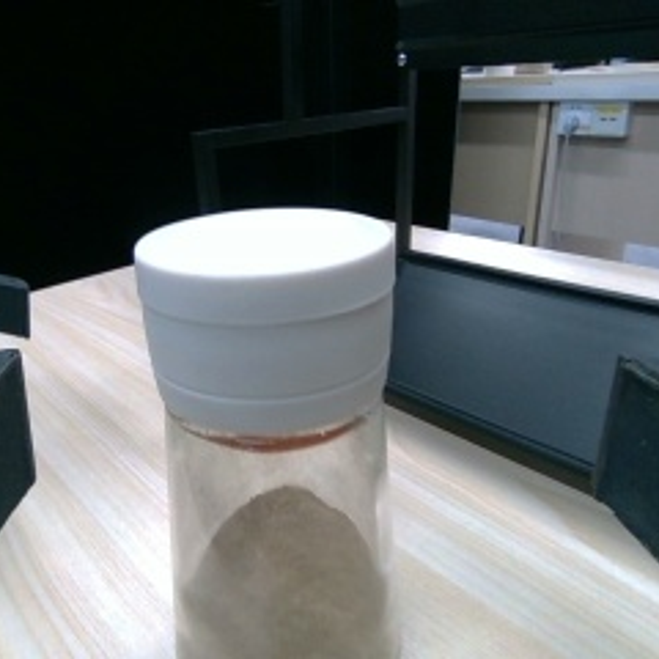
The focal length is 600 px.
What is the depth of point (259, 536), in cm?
14.0
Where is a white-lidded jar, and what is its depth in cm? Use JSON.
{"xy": [264, 281], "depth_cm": 11.2}
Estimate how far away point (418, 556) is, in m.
0.230
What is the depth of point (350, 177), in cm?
151.7
